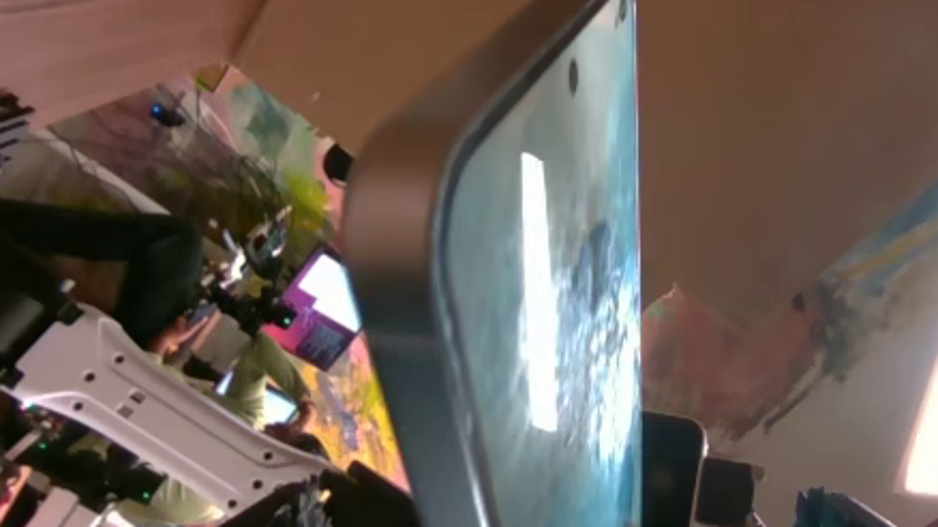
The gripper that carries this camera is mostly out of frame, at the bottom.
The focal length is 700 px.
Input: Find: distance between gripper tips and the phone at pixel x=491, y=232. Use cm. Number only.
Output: 5.5
